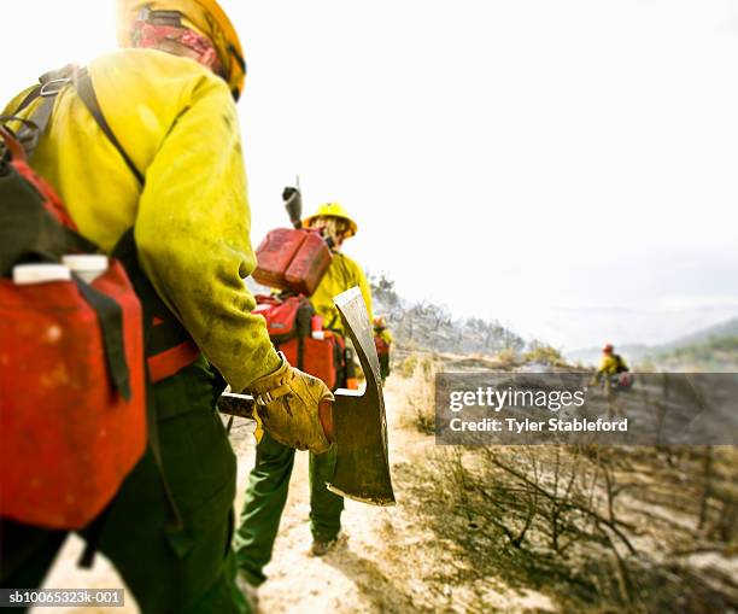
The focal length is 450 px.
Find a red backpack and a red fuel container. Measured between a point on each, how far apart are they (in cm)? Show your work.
Red backpack: at (303, 338), depth: about 146.4 cm
Red fuel container: at (292, 259), depth: about 152.7 cm
Offset across the image: about 26.5 cm
Depth offset = 152.7 - 146.4 = 6.3 cm
Distance = sqrt(offset across the image^2 + depth offset^2) = sqrt(26.5^2 + 6.3^2) = 27.2 cm
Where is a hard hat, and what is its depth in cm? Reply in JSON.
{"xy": [333, 214], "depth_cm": 212.9}
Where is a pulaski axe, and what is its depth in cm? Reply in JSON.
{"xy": [351, 415], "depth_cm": 69.8}
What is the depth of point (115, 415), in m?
0.484
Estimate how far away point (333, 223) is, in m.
2.134
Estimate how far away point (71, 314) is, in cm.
45.2
